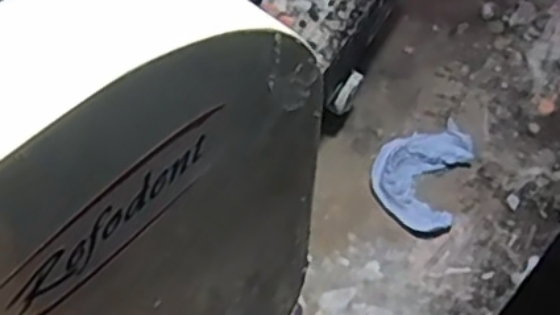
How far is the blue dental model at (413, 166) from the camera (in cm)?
57.3
